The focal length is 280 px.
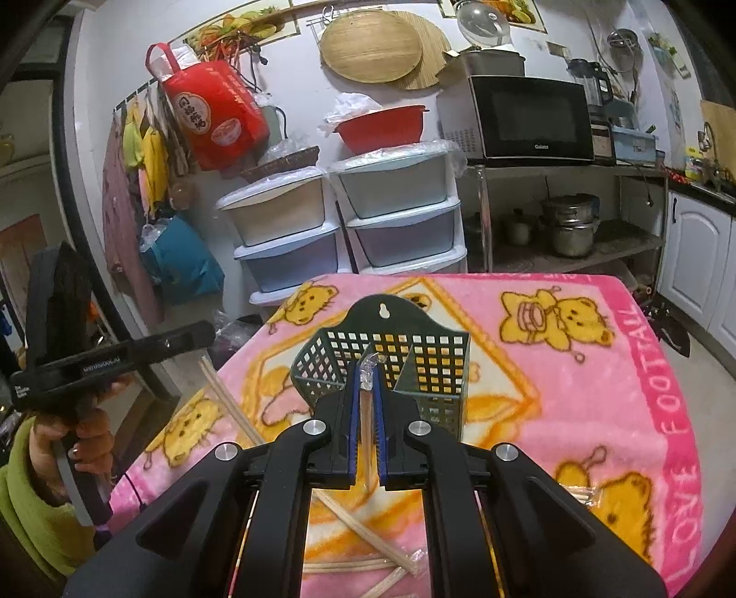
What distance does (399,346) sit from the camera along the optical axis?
0.302 metres

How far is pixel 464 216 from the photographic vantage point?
1089mm

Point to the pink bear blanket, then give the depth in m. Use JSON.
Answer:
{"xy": [574, 405], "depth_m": 0.260}

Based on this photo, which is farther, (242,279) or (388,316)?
(242,279)

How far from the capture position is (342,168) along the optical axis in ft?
2.237

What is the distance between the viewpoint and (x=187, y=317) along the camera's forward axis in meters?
1.145

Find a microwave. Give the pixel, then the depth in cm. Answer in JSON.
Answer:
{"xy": [533, 120], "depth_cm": 57.7}

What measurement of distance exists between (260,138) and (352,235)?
1.561 feet

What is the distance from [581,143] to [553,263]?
44.6 cm

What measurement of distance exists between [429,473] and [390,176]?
29.30 inches

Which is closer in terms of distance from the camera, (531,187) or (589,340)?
(589,340)

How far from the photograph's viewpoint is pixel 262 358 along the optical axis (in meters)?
0.517

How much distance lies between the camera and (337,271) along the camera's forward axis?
888 millimetres

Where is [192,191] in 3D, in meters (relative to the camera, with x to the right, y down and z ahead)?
(-0.693, -0.445, 0.918)

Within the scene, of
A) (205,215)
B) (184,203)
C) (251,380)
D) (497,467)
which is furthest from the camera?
(205,215)

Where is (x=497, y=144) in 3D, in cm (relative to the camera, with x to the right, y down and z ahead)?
(37.5, -44.6, 64.3)

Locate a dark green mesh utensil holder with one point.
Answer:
(391, 363)

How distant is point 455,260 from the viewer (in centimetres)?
82.1

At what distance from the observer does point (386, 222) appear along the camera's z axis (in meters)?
0.751

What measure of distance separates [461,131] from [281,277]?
2.479 ft
